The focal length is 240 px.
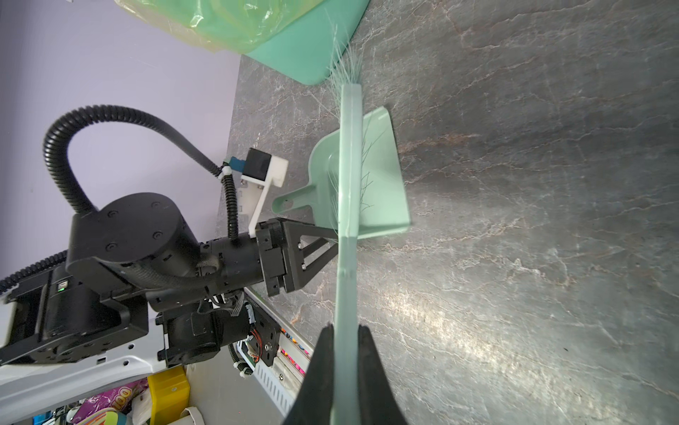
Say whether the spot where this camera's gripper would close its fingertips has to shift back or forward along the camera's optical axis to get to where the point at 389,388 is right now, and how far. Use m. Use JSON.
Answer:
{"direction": "back", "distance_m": 0.030}

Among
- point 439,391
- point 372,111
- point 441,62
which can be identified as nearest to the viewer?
point 439,391

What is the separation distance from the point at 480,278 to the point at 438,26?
0.837 ft

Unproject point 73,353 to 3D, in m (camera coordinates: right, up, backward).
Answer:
(-0.219, -0.113, -0.193)

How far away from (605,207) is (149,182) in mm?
788

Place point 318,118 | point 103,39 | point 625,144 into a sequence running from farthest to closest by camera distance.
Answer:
1. point 103,39
2. point 318,118
3. point 625,144

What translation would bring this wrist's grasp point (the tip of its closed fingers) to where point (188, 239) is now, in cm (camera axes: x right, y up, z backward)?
(-13.4, 2.2, -11.2)

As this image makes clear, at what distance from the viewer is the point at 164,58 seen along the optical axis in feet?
1.85

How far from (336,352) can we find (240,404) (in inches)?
22.38

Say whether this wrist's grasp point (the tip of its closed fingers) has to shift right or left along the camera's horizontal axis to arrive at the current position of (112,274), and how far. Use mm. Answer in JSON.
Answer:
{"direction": "left", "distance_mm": 169}

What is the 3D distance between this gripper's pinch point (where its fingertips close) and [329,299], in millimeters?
262

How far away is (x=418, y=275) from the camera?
25.9 centimetres

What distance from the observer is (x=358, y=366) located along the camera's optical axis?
0.240 feet

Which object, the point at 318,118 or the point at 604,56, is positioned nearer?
the point at 604,56

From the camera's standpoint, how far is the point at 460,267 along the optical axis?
23.2 centimetres

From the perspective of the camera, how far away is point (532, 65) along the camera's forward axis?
206mm

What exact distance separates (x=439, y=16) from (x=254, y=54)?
22.1 cm

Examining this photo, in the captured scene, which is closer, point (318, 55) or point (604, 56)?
point (604, 56)

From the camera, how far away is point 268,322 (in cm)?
42.6

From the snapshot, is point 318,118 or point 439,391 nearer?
point 439,391

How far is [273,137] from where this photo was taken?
18.87 inches

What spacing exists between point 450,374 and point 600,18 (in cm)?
30.5

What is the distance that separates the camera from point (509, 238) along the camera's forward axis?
20.8cm

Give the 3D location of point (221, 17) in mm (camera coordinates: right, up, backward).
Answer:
(-126, 180, -245)

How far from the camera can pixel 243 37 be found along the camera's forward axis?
0.27 metres

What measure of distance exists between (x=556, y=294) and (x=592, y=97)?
14.3cm
